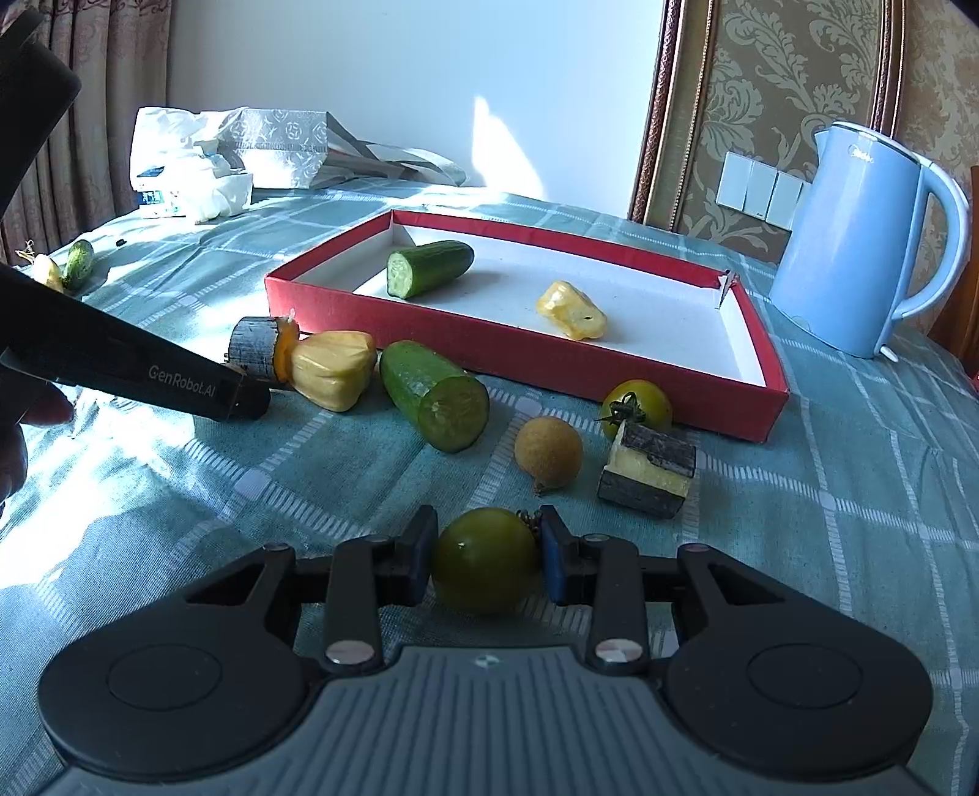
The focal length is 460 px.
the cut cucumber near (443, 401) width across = 3 cm
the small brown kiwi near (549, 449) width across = 3 cm
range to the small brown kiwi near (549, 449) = 18 cm
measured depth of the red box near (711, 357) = 30 cm
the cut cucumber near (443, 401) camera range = 19 cm
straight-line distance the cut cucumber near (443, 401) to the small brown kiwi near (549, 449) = 5 cm
